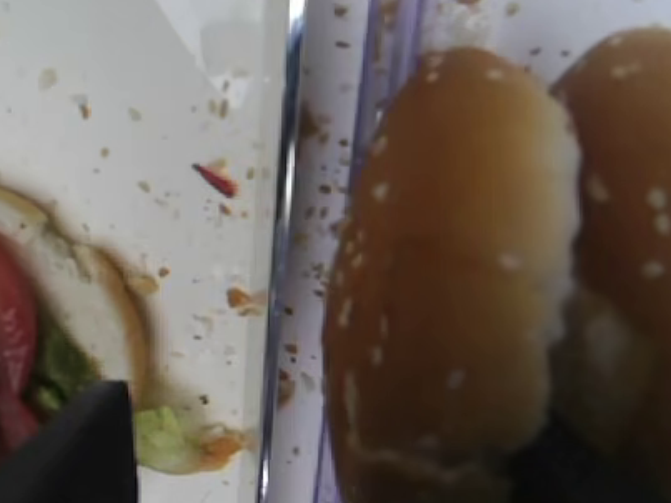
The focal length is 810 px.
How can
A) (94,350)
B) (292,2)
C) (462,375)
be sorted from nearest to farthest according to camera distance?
(462,375) < (292,2) < (94,350)

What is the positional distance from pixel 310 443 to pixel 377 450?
0.380ft

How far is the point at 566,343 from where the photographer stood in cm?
11.1

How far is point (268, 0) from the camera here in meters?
0.163

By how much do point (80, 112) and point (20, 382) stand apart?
60mm

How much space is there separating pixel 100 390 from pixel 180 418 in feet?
0.314

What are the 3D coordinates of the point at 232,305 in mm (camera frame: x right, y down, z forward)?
(-25, 13, 195)

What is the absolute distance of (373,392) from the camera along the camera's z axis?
101 millimetres

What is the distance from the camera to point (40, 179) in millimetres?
185

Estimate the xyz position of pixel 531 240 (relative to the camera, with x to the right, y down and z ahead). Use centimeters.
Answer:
(2.3, -0.1, 9.7)

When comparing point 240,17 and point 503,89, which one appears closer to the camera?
point 503,89

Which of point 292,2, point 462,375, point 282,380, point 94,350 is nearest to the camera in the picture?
point 462,375

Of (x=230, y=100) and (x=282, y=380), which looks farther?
(x=282, y=380)

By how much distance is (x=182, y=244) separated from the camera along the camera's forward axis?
0.189 meters

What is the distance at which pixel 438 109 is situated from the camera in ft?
0.346

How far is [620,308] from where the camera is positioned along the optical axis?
0.105 m

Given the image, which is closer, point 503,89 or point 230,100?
point 503,89

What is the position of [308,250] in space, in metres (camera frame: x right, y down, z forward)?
(-0.006, 0.000, 0.190)

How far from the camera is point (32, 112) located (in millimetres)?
178

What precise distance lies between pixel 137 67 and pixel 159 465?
0.098m

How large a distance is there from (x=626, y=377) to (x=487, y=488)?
0.89 inches

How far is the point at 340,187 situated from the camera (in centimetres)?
18.2

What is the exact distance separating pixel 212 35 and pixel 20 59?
0.142ft
